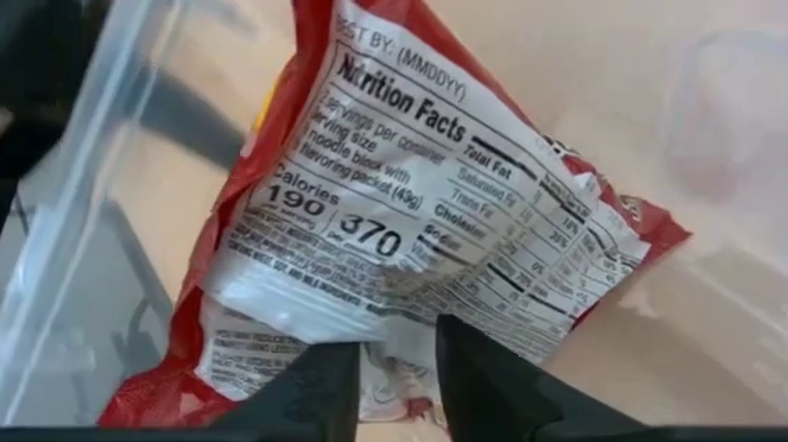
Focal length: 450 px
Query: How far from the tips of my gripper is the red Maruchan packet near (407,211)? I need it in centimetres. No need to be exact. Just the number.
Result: 4
